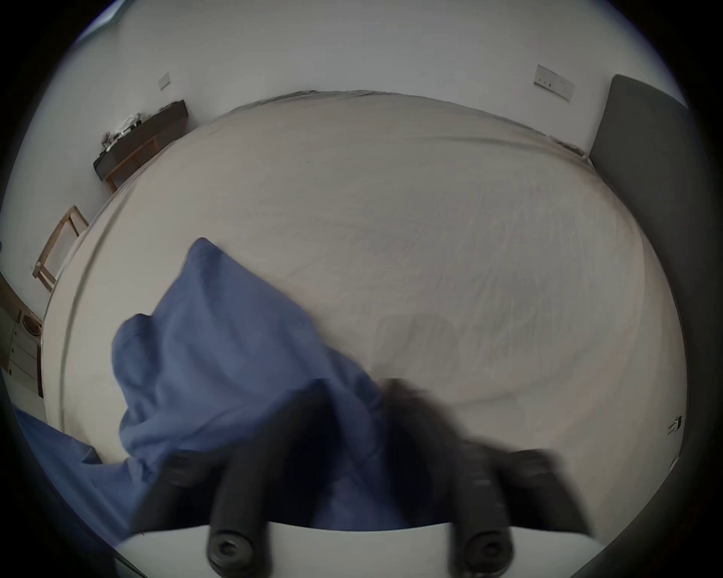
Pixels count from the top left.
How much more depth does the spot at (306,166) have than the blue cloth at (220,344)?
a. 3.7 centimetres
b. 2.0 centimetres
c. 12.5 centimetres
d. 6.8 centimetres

c.

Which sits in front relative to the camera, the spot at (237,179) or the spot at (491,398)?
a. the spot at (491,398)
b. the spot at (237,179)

a.

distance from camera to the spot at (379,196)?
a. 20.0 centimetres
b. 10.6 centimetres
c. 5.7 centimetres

a.

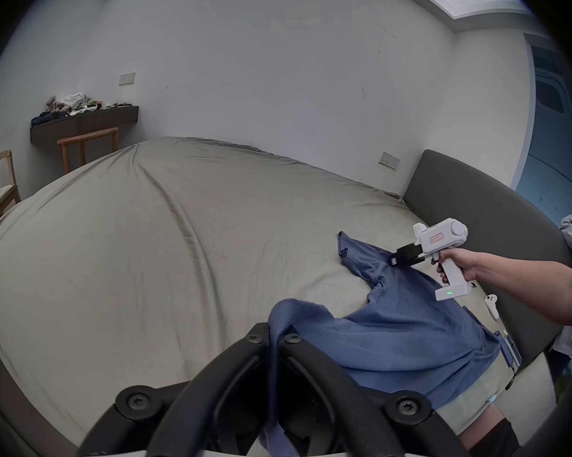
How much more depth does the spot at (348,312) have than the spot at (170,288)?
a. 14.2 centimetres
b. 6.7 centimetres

b.

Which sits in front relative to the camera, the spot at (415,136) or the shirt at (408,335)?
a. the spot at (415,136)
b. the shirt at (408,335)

b.

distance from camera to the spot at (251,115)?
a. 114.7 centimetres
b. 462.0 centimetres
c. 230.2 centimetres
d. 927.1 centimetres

a.

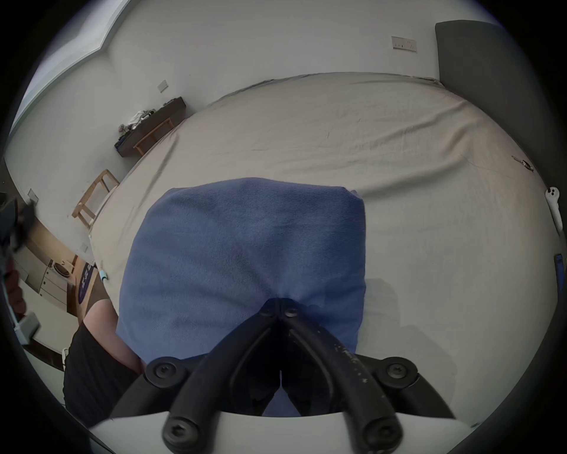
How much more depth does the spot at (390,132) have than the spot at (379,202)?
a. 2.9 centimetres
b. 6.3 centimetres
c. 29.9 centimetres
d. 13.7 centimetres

b.

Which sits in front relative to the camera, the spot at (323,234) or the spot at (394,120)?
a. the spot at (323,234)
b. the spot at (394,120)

a.

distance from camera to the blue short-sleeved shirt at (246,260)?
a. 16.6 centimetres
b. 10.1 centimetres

b.

